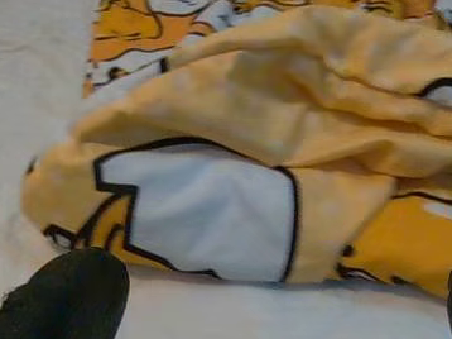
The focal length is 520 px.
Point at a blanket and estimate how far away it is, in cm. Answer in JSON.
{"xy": [311, 144], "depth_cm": 35.6}
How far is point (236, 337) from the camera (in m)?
0.319
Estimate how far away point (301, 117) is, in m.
0.359
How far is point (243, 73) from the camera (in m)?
0.334
